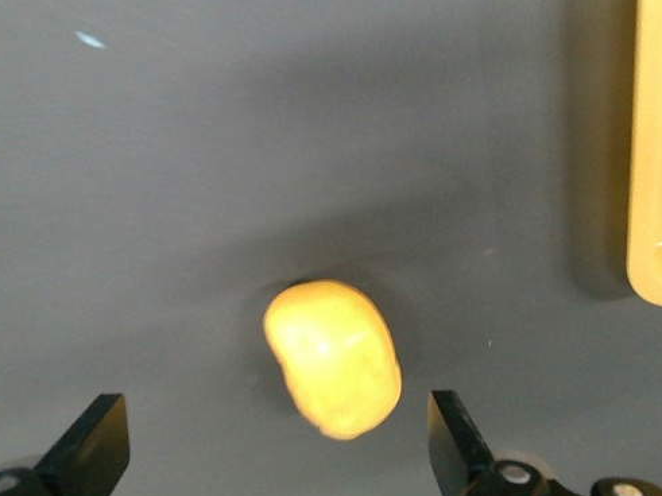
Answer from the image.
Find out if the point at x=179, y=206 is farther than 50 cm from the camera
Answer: Nope.
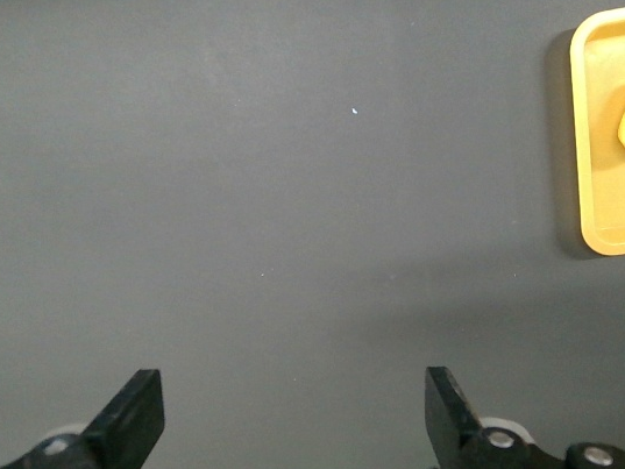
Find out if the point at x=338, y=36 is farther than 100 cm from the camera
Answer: Nope.
